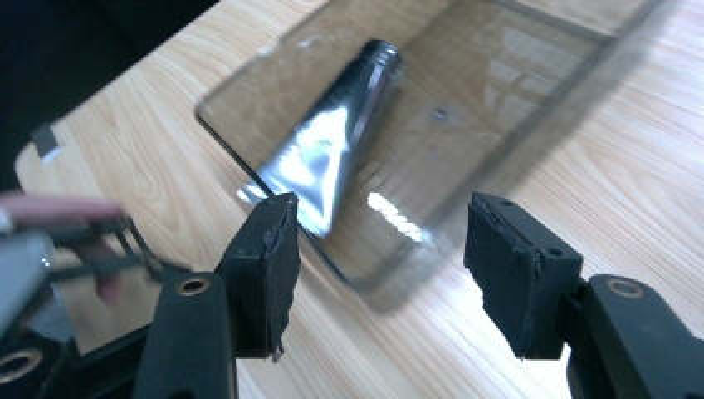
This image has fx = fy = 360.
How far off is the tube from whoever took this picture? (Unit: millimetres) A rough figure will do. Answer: The camera depth at the tube is 233mm.
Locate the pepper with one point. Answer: This photo doesn't show any pepper.
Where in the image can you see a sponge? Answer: This photo doesn't show any sponge.
